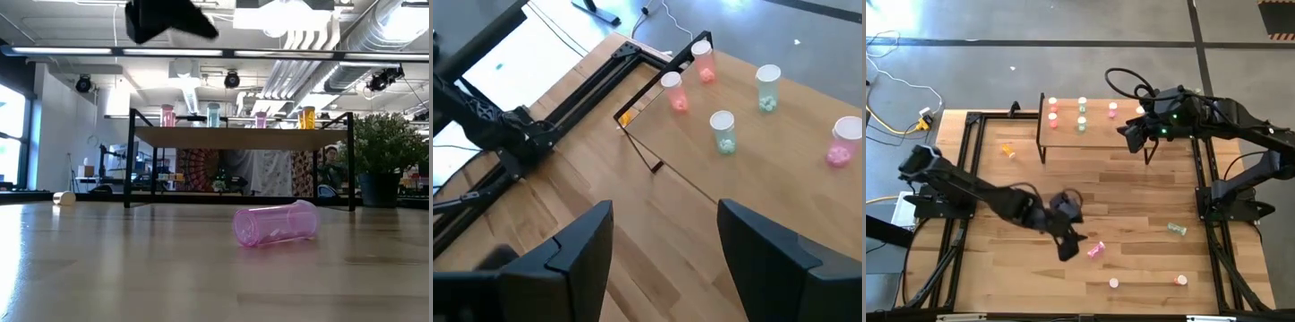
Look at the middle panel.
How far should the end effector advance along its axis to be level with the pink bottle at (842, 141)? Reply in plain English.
Roughly 17.4cm ahead of the tips.
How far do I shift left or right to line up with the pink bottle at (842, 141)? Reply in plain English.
About 18.4cm right, I think.
